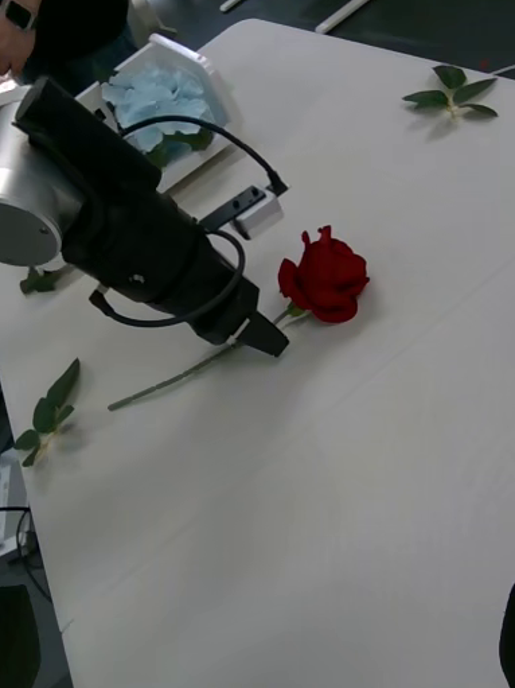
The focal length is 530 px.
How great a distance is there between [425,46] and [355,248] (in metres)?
1.991

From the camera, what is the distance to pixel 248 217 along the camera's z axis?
1.466ft

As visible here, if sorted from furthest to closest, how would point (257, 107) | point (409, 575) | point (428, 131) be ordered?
point (257, 107), point (428, 131), point (409, 575)

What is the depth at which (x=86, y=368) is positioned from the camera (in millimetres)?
635

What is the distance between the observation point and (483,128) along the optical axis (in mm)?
587

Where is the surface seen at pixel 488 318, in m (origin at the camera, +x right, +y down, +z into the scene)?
(0.196, -0.022, 0.447)

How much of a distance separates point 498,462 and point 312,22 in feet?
9.484

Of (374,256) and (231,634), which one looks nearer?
(231,634)

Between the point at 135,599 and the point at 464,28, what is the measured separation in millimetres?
2384

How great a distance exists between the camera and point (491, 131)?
1.901ft

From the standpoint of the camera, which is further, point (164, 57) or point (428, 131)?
point (164, 57)

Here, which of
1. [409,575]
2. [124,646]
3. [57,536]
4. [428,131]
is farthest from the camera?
[428,131]

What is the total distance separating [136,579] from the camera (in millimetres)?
445

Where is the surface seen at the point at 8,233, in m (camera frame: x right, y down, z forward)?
(-0.163, -0.072, 0.343)

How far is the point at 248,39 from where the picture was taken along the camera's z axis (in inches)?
39.72

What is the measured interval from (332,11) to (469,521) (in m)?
2.926

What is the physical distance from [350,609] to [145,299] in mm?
275

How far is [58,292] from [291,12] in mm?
2762

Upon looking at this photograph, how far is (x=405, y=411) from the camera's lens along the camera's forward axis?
1.414 ft

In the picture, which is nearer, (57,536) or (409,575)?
(409,575)

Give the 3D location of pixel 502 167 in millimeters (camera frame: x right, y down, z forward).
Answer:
(253, -183, 542)

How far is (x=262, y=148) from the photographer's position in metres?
0.756

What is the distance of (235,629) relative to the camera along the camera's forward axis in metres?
0.388
